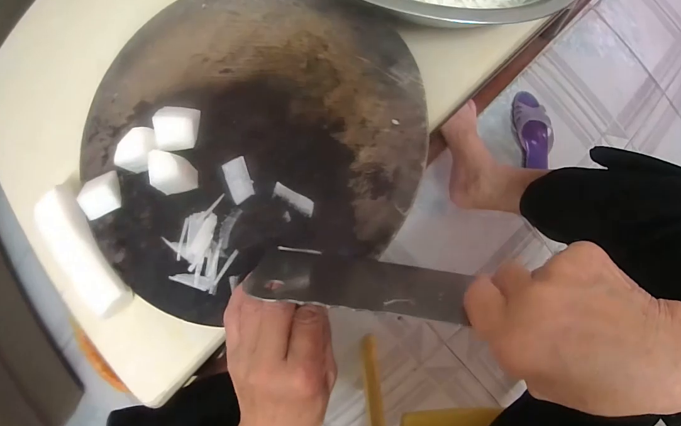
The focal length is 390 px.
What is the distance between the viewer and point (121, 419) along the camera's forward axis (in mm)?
333

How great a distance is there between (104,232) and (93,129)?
10.3 cm

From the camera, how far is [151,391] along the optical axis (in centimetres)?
31.6

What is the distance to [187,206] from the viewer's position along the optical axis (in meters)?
0.289

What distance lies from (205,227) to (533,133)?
738 mm

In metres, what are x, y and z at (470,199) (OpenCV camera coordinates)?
(0.213, -0.026, 0.611)

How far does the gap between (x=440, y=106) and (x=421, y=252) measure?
48.0 cm

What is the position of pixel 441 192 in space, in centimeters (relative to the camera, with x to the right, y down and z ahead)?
(20.7, -4.4, 77.5)

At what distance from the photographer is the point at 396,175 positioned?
0.279m

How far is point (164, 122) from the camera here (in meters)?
0.281

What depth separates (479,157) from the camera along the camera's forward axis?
571 millimetres

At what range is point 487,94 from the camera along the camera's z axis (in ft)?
2.133

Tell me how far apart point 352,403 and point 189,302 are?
576mm

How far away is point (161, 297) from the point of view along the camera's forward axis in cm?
28.5

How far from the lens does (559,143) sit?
2.483 ft

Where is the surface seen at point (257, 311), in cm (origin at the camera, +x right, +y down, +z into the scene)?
(-5.2, 6.1, 23.3)
